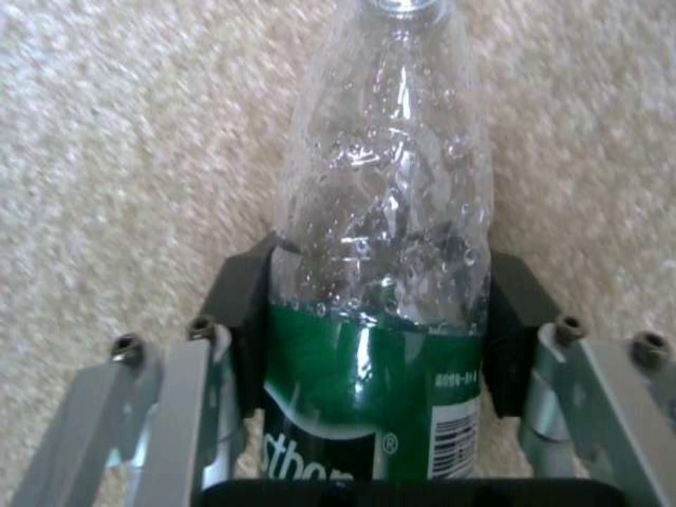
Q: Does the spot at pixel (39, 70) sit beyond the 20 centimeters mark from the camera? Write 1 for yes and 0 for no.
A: 0
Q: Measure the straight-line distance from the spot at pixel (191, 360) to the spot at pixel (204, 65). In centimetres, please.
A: 8.9
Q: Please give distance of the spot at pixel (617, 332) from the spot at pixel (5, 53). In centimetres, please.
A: 24.1
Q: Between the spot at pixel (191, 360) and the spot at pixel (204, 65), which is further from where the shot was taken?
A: spot at pixel (204, 65)
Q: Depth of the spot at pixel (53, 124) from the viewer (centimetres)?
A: 12.7
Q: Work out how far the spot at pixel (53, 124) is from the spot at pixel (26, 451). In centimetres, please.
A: 9.6
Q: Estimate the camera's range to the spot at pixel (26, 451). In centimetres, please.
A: 13.3
